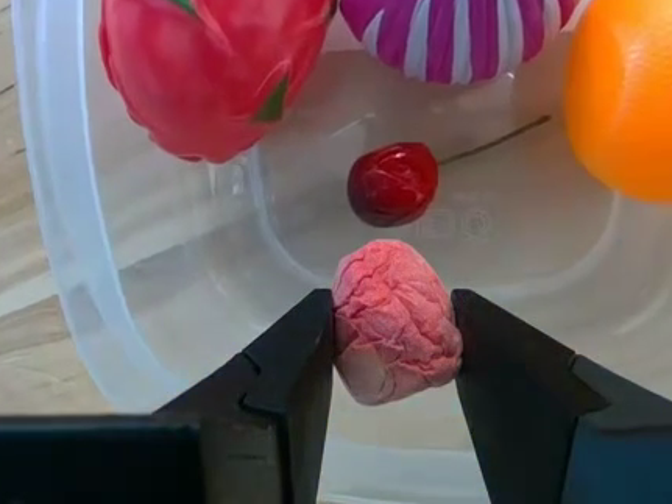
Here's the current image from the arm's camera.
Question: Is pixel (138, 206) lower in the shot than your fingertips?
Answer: No

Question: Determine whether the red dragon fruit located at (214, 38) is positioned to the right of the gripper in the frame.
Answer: No

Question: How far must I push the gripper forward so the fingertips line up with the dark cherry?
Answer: 0.7 in

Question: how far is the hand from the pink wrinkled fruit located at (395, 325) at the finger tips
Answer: 0.7 in

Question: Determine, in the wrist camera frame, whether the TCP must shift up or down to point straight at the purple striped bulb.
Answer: Up

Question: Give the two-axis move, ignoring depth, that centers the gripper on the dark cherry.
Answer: 0.0 in to the left, 1.0 in up

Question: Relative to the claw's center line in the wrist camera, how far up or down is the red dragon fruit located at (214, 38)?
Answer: 2.2 in up

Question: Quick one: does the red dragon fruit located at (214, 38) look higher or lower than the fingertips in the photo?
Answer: Higher

